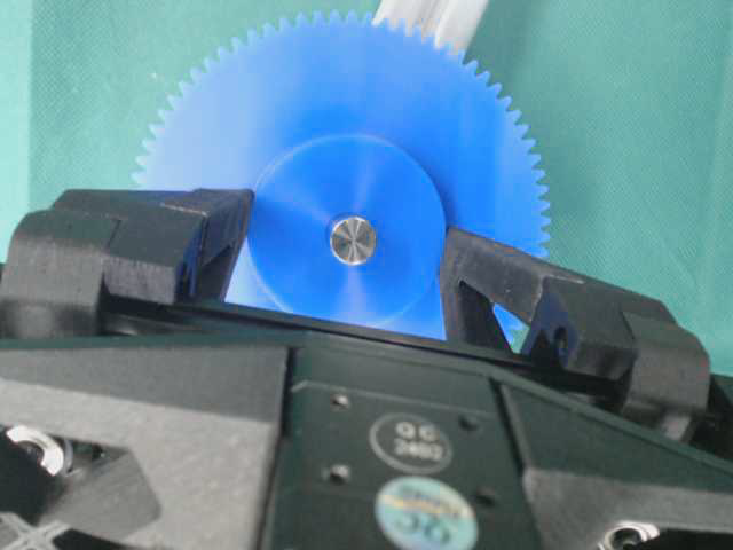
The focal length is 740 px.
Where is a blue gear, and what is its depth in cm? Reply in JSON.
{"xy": [345, 150], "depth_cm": 17.8}
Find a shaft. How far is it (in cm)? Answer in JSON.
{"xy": [353, 241], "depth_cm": 18.1}
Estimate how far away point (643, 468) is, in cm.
9.4
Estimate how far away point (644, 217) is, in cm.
27.1
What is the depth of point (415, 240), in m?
0.183
